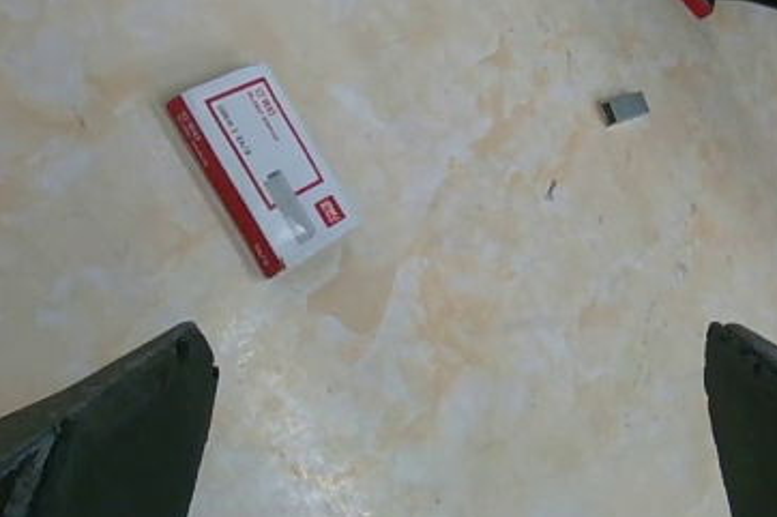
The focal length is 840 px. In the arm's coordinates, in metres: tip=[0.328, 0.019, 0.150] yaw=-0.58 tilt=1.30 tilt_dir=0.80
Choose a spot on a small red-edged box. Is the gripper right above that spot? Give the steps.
Small red-edged box: at (245, 136)
Spot straight below the gripper: (206, 440)
Offset right in the image ≈ -0.002 m
Offset up in the image ≈ 0.100 m
Image right, in the arm's axes = (cos(yaw), sin(yaw)) = (cos(-0.58), sin(-0.58)) = (0.836, -0.548)
Image up, in the arm's axes = (-sin(yaw), cos(yaw)) = (0.548, 0.836)
Move = offset right × image right + offset up × image up = -0.002 × (0.836, -0.548) + 0.100 × (0.548, 0.836) = (0.053, 0.085) m
Target = tip + move = (0.328, 0.019) + (0.053, 0.085) = (0.381, 0.104) m
Length of the move = √(0.053² + 0.085²) = 0.100 m
Lined up (within 0.02 m)? 0.100 ≥ 0.02, so no
